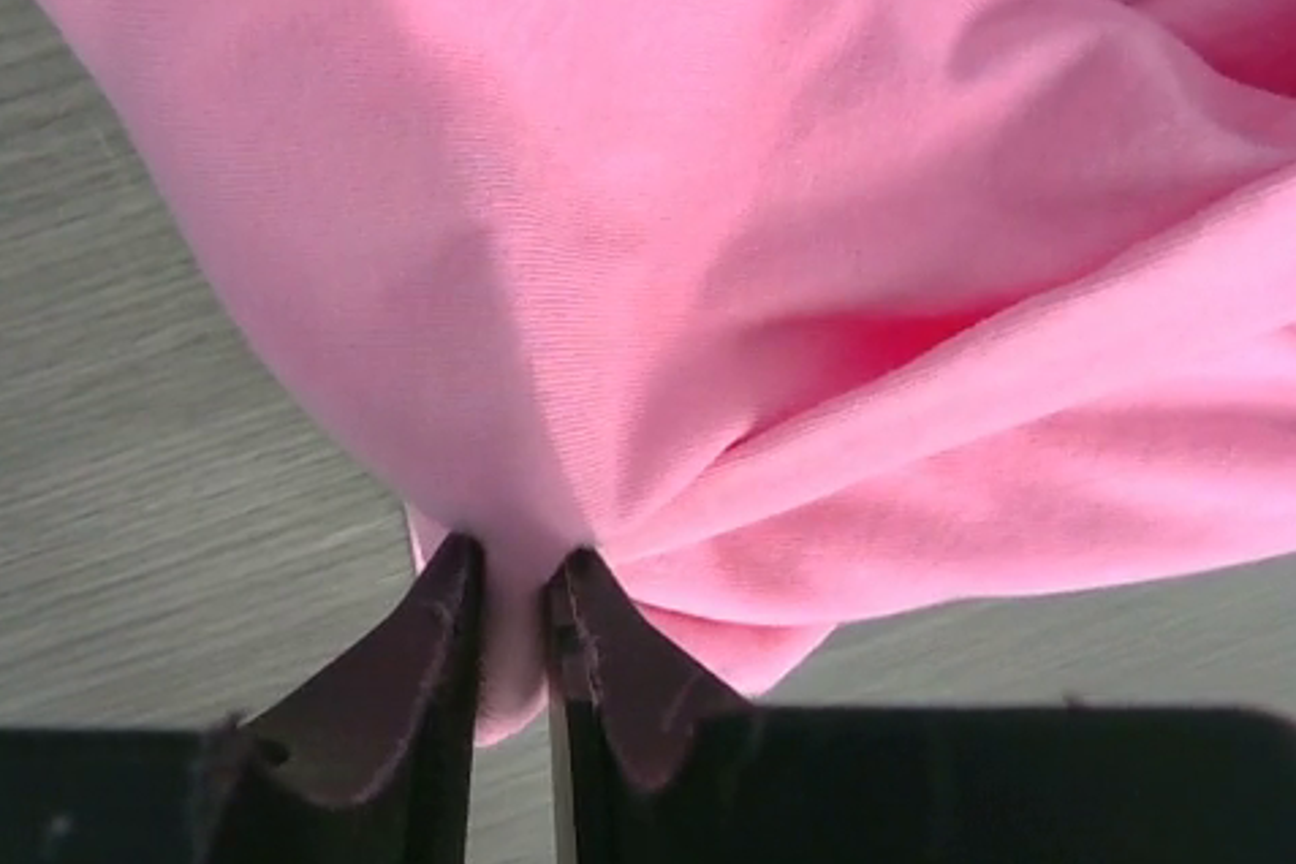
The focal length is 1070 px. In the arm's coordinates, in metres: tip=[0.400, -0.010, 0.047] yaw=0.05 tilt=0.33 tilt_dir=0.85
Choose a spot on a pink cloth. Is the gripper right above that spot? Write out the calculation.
Pink cloth: pixel (840, 194)
Spot straight below the gripper: (519, 549)
Offset right in the picture ≈ 0.047 m
Offset up in the picture ≈ 0.043 m
Picture right, in the arm's axes = (cos(yaw), sin(yaw)) = (cos(0.05), sin(0.05)) = (0.999, 0.050)
Picture up, in the arm's axes = (-sin(yaw), cos(yaw)) = (-0.050, 0.999)
Move = offset right · picture right + offset up · picture up = 0.047 · (0.999, 0.050) + 0.043 · (-0.050, 0.999) = (0.045, 0.045) m
Goal = tip + move = (0.400, -0.010) + (0.045, 0.045) = (0.445, 0.035) m
Length of the move = √(0.045² + 0.045²) = 0.064 m
Lined up (within 0.02 m)? 0.064 ≥ 0.02, so no
